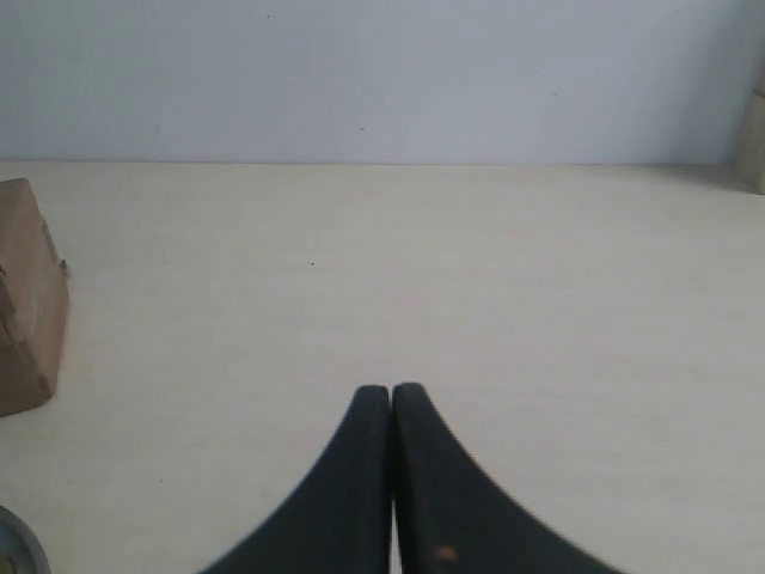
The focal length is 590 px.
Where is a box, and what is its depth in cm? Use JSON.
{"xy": [32, 274], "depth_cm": 39.6}
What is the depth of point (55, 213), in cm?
61.4
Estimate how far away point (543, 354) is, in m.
0.404
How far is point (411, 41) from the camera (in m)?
0.610
